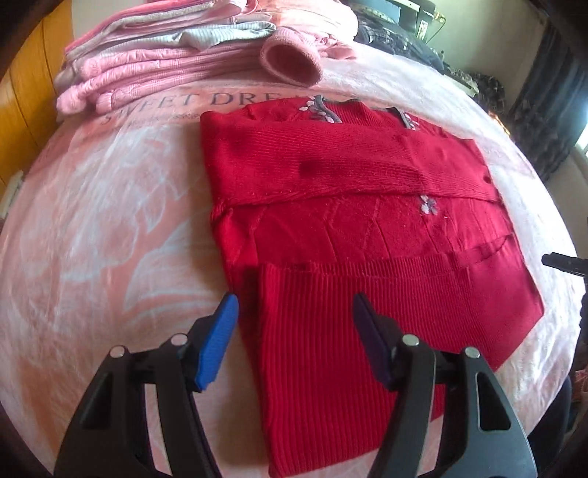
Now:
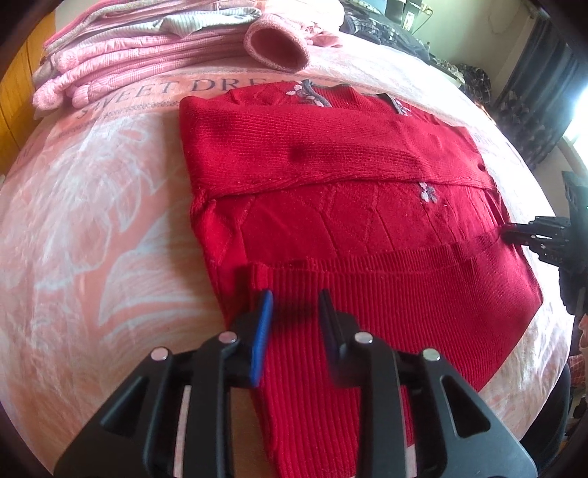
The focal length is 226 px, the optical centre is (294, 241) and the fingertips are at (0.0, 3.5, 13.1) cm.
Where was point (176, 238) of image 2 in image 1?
[197, 241]
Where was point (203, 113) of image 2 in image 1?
[222, 129]
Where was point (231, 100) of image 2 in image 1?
[248, 116]
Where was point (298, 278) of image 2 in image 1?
[301, 279]
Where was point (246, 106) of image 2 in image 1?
[261, 122]
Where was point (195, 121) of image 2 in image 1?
[215, 136]
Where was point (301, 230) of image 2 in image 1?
[306, 237]
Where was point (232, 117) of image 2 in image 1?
[249, 133]
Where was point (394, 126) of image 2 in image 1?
[400, 141]
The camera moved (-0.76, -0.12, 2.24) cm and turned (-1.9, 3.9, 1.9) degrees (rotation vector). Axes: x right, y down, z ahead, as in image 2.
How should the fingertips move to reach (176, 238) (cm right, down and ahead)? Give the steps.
Same point in image 1: (197, 241)
Lens distortion: too large to triangulate
Depth ≈ 13.9 cm
Right of the camera ≈ -8.1 cm
Down from the camera ≈ -0.2 cm
Offset = (right, down, depth) − fingertips = (-8.1, -0.2, 13.9) − (0.0, 3.5, 13.1) = (-8.1, -3.7, 0.8) cm
Between the fingers? no
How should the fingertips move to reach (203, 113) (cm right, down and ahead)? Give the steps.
Same point in image 1: (222, 129)
Lens distortion: too large to triangulate
Depth ≈ 18.0 cm
Right of the camera ≈ -8.9 cm
Down from the camera ≈ -12.4 cm
Offset = (right, down, depth) − fingertips = (-8.9, -12.4, 18.0) − (0.0, 3.5, 13.1) = (-8.9, -15.9, 4.9) cm
Between the fingers? no
